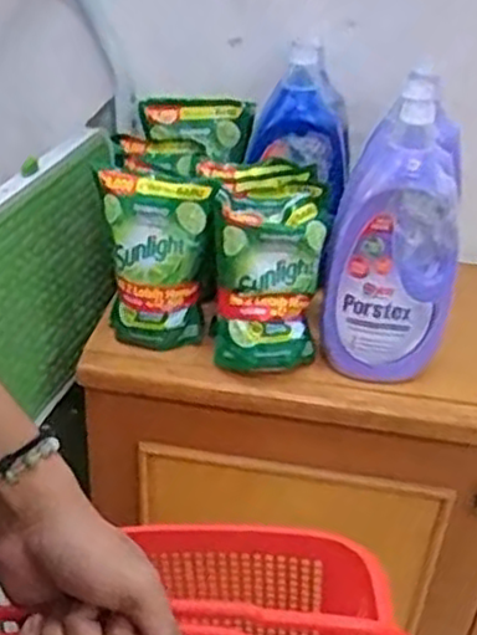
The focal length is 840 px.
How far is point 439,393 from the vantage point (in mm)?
932

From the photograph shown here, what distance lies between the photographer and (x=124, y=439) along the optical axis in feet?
3.225

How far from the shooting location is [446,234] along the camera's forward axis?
0.861 meters

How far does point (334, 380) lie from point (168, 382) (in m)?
0.181

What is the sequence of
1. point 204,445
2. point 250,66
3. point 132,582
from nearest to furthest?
1. point 132,582
2. point 204,445
3. point 250,66

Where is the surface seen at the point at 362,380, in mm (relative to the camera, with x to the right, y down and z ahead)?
(133, 71, 937)

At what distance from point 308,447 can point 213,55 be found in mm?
534

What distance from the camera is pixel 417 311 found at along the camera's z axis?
0.894m

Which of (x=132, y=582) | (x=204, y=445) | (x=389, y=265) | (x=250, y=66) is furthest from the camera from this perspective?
(x=250, y=66)

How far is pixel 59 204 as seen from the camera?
3.265 ft

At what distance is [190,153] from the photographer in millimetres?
982

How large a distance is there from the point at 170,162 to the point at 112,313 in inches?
7.28

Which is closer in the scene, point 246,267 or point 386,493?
point 246,267

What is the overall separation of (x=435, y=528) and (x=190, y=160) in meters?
0.500

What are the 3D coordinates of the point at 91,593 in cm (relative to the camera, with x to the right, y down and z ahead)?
(-7.9, 15.0, 43.8)

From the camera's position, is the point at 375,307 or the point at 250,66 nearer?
the point at 375,307

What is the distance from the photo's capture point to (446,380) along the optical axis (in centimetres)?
95.5

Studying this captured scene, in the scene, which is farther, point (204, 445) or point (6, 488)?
point (204, 445)

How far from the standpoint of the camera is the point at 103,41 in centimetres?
111.2

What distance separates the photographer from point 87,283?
109.4cm

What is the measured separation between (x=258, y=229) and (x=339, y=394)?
0.198 metres

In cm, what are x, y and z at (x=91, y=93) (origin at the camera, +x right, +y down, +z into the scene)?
(-19.9, -29.3, 116.8)

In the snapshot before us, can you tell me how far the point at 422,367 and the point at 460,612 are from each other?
378 mm
